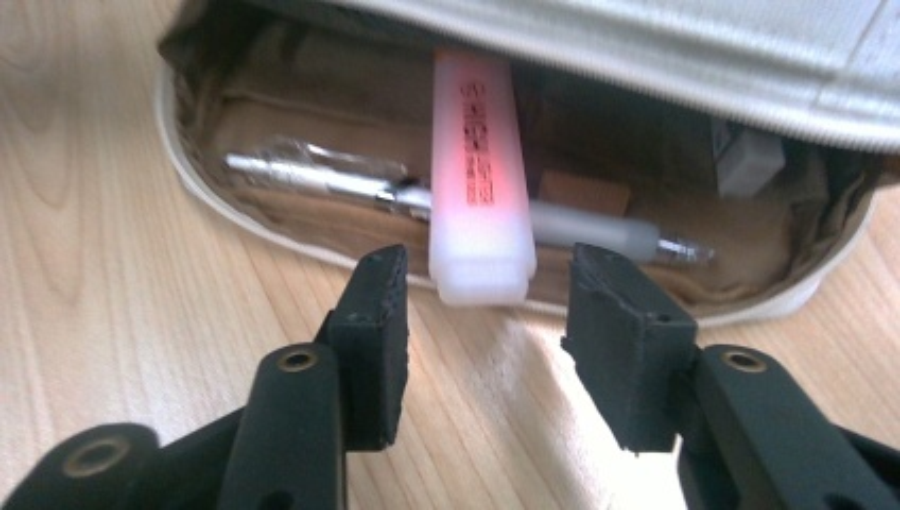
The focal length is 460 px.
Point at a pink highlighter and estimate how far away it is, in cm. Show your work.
Pixel: (480, 177)
Edges: (431, 177), (525, 177)
Size in pixels = 525 - 431 = 94 px
Actual size ≈ 2.5 cm
Distance = focal length · actual size / size in pixels = 460 · 2.5 / 94 = 12.2 cm
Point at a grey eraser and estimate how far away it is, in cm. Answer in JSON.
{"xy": [748, 158], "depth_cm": 12.9}
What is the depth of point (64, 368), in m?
0.138
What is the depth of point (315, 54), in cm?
16.9
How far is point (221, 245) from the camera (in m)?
0.154
